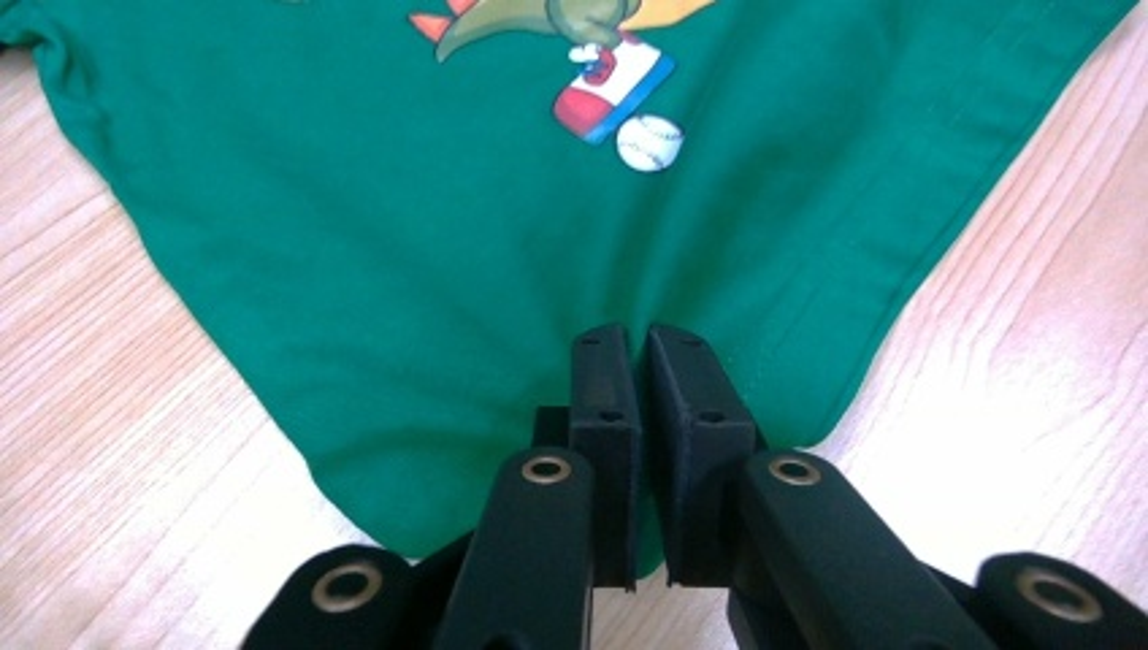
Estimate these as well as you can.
Question: If the wrist turned the camera away from the green cloth at <396, 236>, would it be turning left or right?
Answer: right

Question: Does dragging the green cloth at <396, 236> rightward take it away from the middle of the image?
Answer: no

